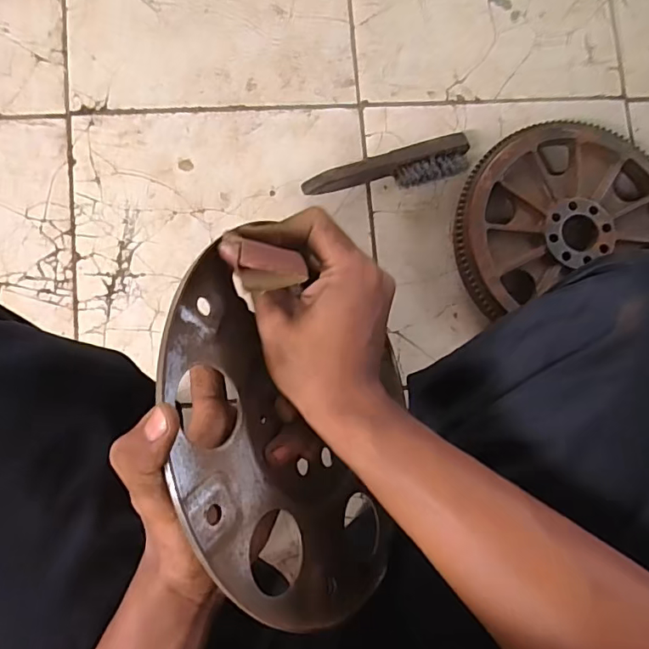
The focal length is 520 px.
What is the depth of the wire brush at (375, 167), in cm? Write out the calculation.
Edge pixels: (302, 192), (470, 145)
Actual span across the line of sight ~ 24.3 cm
Span in pixels = sqrt((470 - 302)**2 + (192 - 145)**2) = 174 px
Distance from the camera = focal length * actual span / span in pixels = 520 * 24.3 / 174 = 72.6 cm
